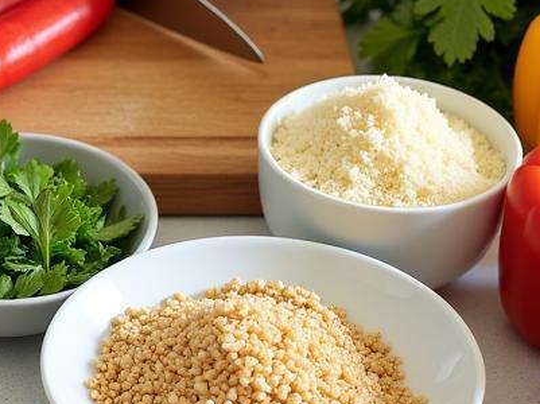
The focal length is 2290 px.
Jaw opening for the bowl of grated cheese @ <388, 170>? 11.3 cm
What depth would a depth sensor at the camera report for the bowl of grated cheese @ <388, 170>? 104.4 cm
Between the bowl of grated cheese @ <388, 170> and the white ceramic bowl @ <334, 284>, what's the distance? 6.2 cm
